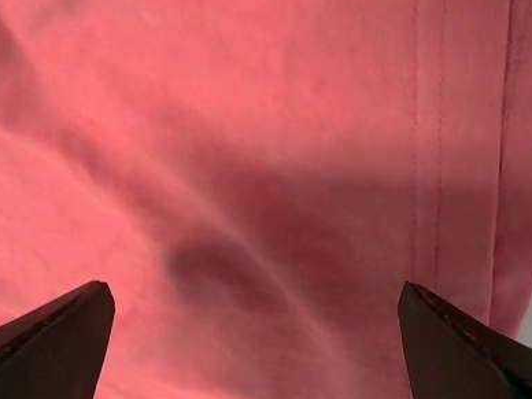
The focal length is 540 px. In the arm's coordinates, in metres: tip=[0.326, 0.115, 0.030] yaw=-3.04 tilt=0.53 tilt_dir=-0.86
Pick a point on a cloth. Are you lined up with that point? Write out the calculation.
Cloth: at (251, 111)
Going straight down, the gripper lands at: (275, 265)
Gap right in the image: about -0.006 m
Gap up in the image: about 0.047 m
Image right, in the arm's axes = (cos(yaw), sin(yaw)) = (cos(-3.04), sin(-3.04)) = (-0.995, -0.101)
Image up, in the arm's axes = (-sin(yaw), cos(yaw)) = (0.101, -0.995)
Move = gap right * image right + gap up * image up = -0.006 * (-0.995, -0.101) + 0.047 * (0.101, -0.995) = (0.011, -0.046) m
Goal = tip + move = (0.326, 0.115) + (0.011, -0.046) = (0.337, 0.069) m
Length of the move = sqrt(0.011^2 + (-0.046)^2) = 0.047 m
Lined up (within 0.02 m)? 0.047 >= 0.02, so no
